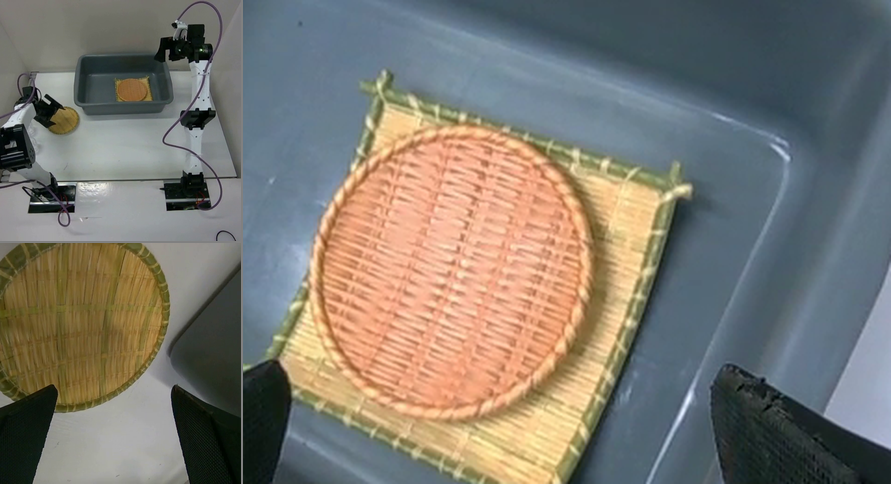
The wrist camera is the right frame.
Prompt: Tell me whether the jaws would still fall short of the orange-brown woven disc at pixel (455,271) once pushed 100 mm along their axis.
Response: Yes

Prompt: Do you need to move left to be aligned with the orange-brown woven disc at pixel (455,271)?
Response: Yes

